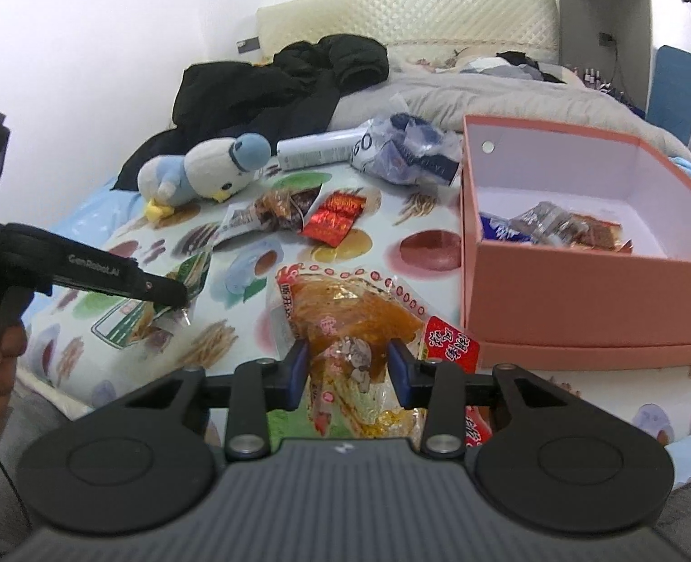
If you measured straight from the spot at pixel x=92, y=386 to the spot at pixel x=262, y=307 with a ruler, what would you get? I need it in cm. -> The actual distance between the spot at pixel x=92, y=386 and the spot at pixel x=262, y=307 is close to 22.0 centimeters.
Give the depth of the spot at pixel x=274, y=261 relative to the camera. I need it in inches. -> The spot at pixel x=274, y=261 appears at a camera distance of 15.9 inches.
